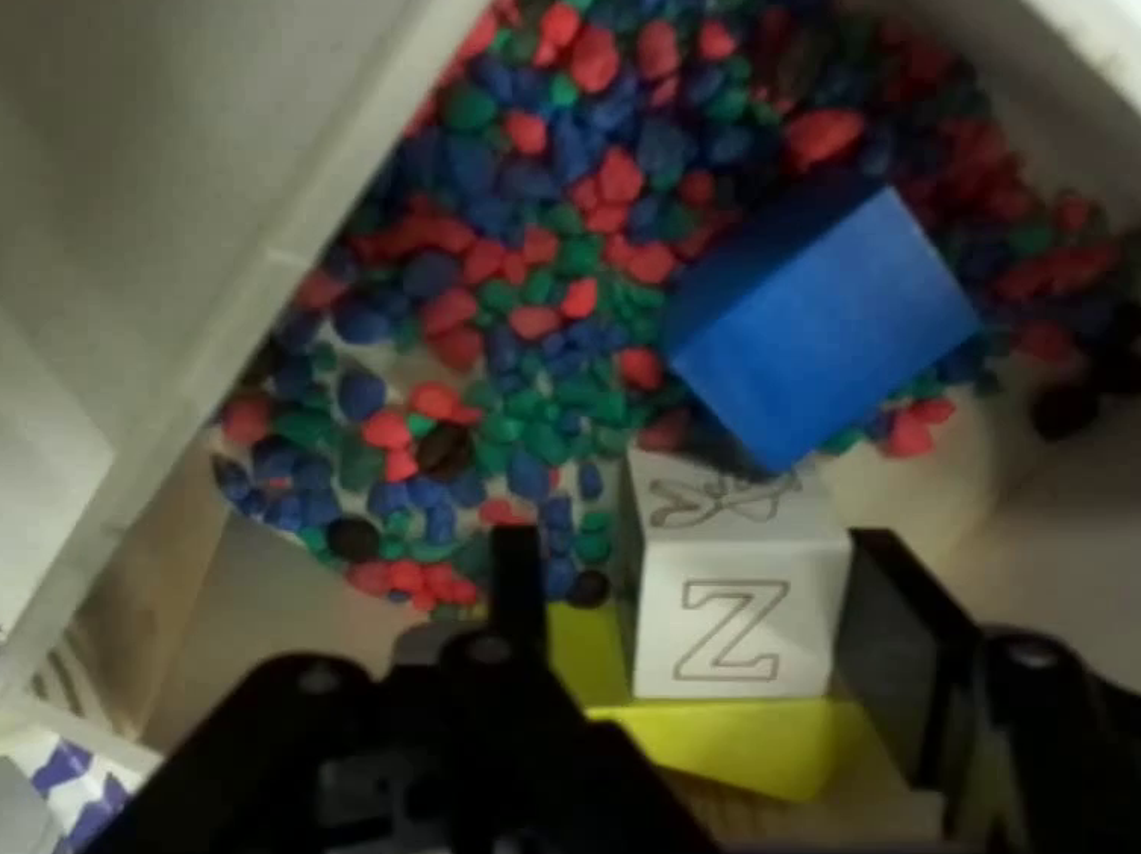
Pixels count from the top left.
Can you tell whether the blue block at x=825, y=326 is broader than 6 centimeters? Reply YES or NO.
NO
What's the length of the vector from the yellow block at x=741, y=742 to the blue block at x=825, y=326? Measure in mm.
65 millimeters
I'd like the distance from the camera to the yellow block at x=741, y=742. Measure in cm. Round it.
17 centimeters
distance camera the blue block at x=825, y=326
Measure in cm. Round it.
15 centimeters
